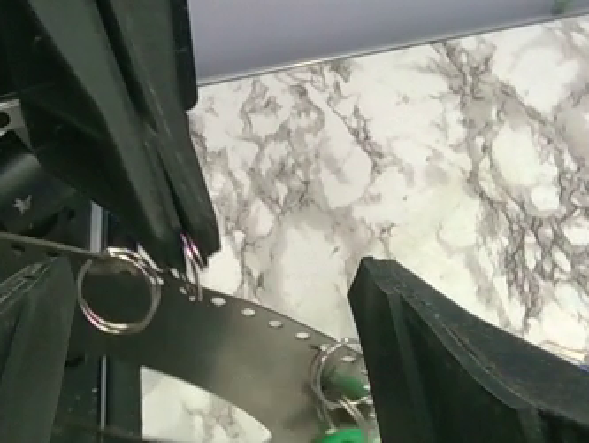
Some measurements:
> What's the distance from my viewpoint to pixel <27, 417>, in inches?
~4.6 inches
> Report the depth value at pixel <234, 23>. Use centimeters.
~77.6 centimeters
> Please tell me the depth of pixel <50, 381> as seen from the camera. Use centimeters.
~13.1 centimeters
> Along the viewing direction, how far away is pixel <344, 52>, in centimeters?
~82.9 centimeters
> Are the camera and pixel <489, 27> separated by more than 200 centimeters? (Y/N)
N
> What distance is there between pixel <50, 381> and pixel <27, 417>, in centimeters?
~1.4 centimeters
